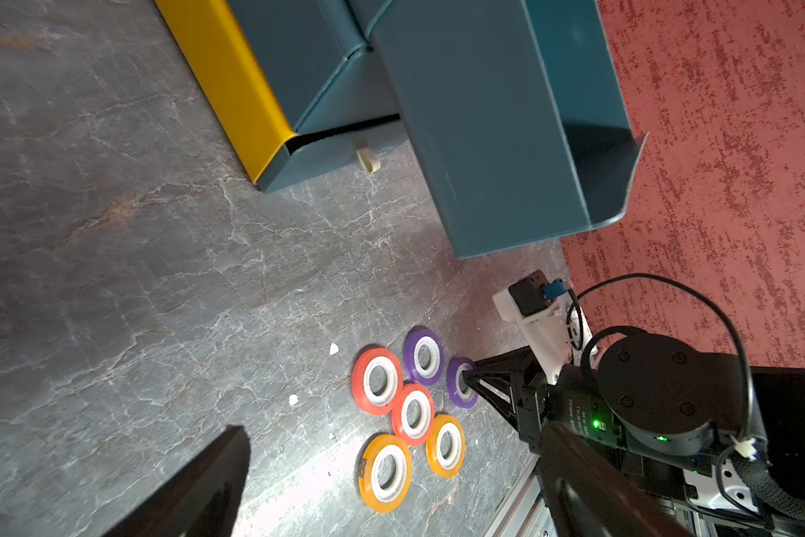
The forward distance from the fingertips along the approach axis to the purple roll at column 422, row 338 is 20 cm.
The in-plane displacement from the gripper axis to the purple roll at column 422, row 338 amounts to 3 cm to the right and 12 cm down.
